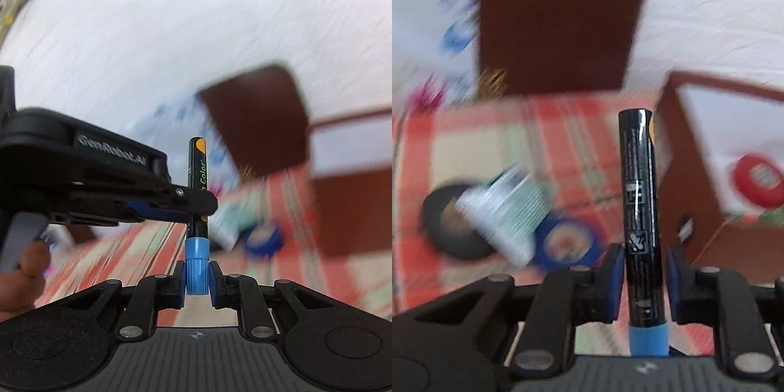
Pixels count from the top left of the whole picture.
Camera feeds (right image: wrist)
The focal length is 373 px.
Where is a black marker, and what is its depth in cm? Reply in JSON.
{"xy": [638, 195], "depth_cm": 14.4}
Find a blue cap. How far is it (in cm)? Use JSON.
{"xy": [650, 339], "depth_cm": 13.6}
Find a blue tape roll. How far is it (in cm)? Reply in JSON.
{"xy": [571, 240], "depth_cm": 29.9}
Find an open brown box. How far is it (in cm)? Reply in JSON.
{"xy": [779, 170], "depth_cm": 43.4}
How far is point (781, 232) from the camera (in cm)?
24.6
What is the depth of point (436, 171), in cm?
32.3
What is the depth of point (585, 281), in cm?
10.6
